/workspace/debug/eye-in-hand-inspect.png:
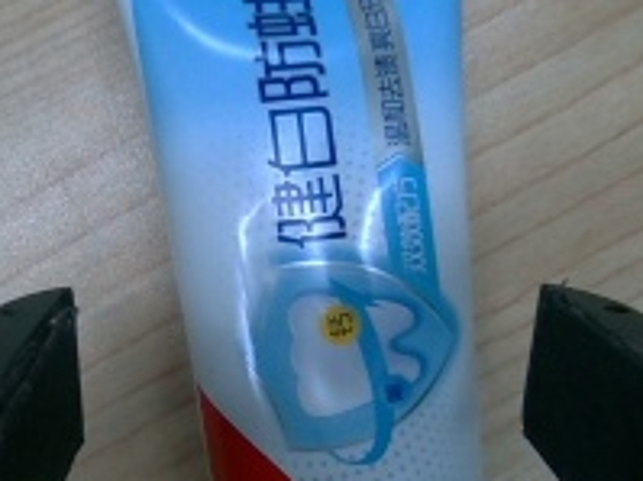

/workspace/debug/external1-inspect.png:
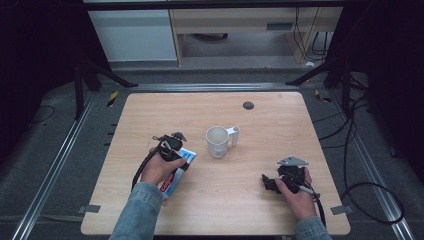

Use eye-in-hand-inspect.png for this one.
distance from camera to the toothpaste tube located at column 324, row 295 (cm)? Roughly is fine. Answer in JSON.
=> {"result_cm": 10}
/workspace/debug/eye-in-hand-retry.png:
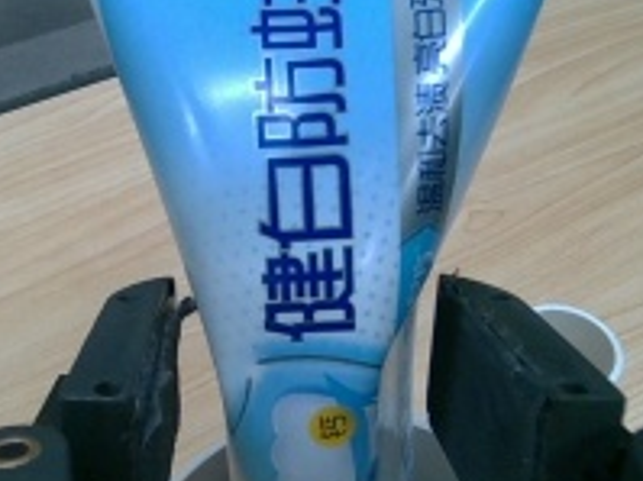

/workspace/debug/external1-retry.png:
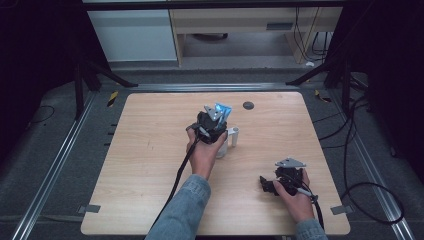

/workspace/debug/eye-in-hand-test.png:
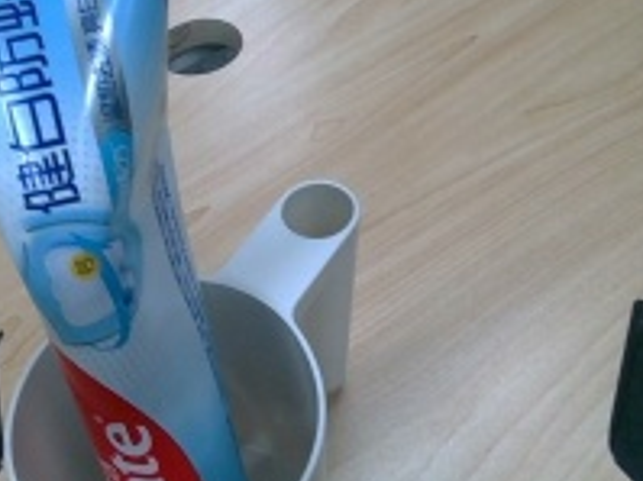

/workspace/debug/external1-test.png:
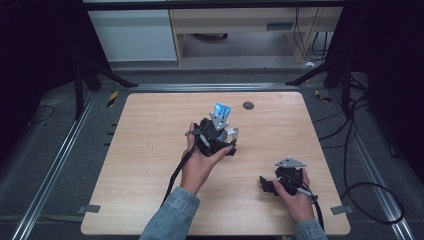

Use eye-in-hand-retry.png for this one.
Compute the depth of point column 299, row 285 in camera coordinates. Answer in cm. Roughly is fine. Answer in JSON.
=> {"result_cm": 7}
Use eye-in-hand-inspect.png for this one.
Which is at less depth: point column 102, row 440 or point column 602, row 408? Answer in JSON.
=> {"result": "point column 602, row 408"}
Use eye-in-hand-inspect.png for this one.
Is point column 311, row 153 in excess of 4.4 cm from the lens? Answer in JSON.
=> {"result": true}
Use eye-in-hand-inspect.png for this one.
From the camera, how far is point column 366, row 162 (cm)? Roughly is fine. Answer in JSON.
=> {"result_cm": 11}
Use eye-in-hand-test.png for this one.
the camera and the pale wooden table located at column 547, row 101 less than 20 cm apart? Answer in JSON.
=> {"result": false}
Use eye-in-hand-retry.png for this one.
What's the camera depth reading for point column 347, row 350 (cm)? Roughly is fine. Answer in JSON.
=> {"result_cm": 7}
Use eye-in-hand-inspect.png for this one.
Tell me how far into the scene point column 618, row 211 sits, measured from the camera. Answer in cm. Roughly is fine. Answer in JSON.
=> {"result_cm": 13}
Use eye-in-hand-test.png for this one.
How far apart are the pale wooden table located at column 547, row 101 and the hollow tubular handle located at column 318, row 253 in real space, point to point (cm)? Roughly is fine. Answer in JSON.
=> {"result_cm": 22}
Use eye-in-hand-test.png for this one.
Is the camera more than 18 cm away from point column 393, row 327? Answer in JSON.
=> {"result": true}
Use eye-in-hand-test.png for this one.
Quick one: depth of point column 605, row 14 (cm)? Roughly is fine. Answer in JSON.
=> {"result_cm": 40}
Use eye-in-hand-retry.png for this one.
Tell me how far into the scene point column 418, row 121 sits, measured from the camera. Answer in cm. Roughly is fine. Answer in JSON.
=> {"result_cm": 7}
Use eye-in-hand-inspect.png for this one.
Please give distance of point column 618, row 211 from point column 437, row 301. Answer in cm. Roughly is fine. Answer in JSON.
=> {"result_cm": 5}
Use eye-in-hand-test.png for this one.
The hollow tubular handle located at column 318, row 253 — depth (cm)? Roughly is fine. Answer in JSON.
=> {"result_cm": 18}
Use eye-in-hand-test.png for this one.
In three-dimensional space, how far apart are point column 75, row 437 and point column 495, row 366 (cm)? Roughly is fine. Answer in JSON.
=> {"result_cm": 16}
